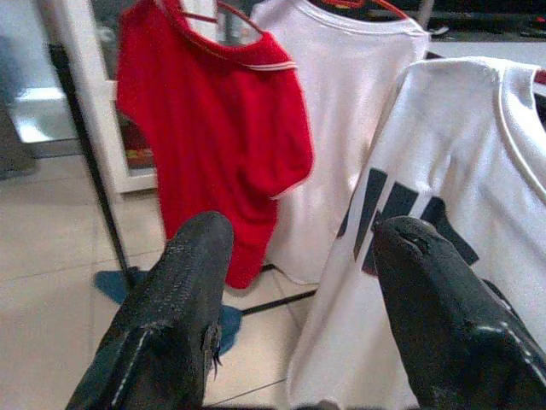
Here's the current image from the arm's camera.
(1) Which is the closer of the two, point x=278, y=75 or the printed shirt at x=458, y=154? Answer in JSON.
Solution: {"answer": "printed shirt at x=458, y=154"}
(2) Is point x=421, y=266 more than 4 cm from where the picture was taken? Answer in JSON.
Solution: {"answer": true}
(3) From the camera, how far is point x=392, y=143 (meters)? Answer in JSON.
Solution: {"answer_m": 0.401}
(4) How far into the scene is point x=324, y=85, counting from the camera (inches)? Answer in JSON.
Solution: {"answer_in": 29.2}
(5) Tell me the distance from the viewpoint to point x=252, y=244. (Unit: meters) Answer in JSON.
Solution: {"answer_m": 0.807}
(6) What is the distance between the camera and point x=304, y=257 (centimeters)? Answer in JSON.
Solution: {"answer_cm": 104.8}
